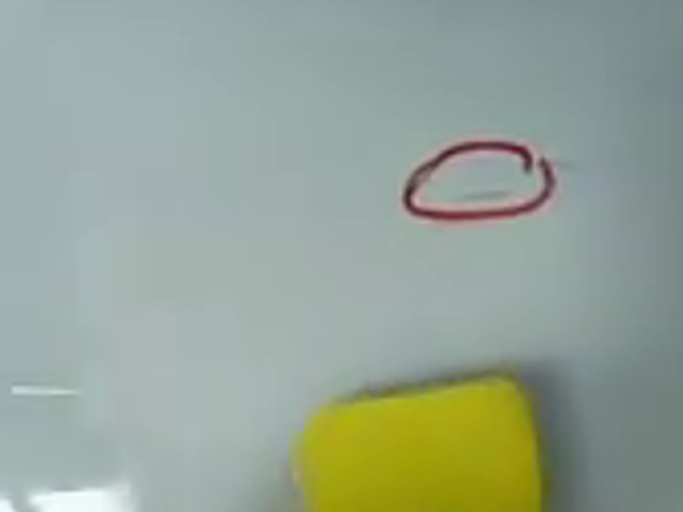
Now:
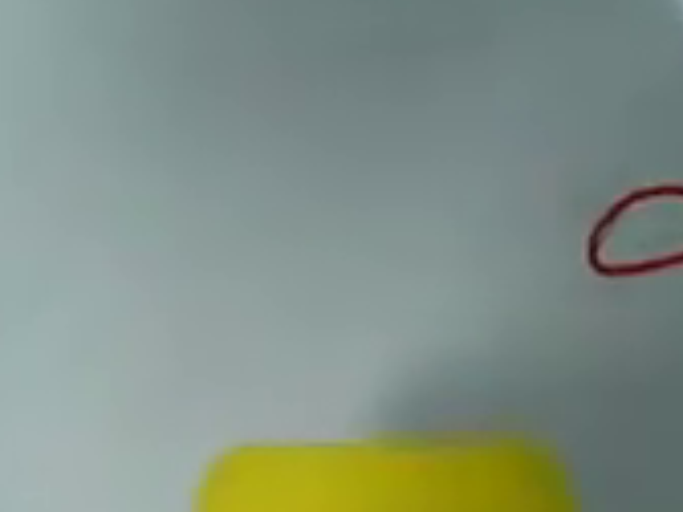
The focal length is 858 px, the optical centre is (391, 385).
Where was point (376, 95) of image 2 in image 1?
[246, 12]
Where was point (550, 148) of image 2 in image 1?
[394, 86]
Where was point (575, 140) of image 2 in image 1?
[421, 81]
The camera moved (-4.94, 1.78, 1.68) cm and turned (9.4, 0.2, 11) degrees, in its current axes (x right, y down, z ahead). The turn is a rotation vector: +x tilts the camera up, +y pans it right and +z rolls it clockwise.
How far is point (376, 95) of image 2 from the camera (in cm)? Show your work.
Match in image 1: (246, 12)
Lens distortion: too large to triangulate
Depth by eye ≈ 20.3 cm
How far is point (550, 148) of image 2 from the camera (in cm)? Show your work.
Match in image 1: (394, 86)
Lens distortion: too large to triangulate
Depth by eye ≈ 19.9 cm
